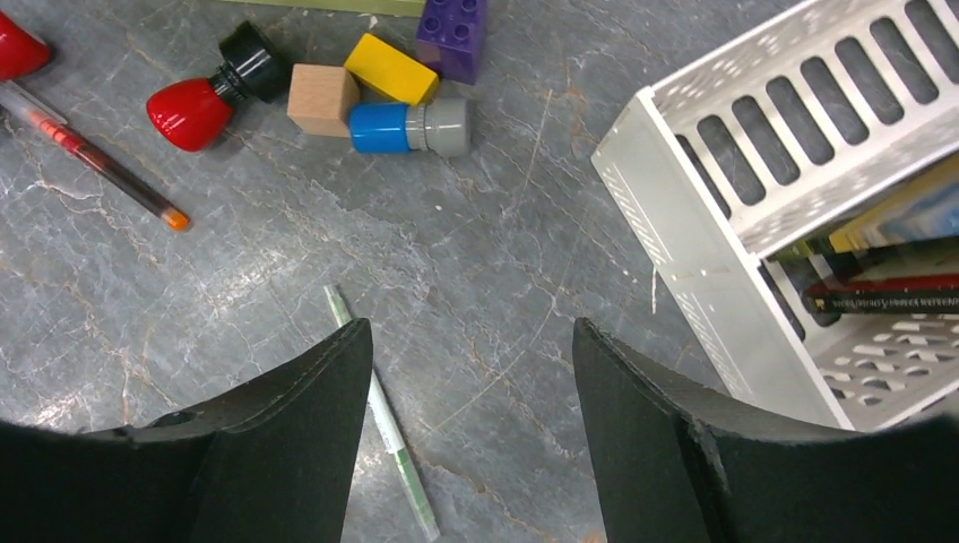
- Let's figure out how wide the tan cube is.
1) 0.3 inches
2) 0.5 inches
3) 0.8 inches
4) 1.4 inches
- 4
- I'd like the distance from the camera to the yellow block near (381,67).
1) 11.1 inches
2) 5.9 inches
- 1
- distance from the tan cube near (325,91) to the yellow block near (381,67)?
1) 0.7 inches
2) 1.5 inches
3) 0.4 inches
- 2
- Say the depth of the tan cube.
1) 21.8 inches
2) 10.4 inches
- 2
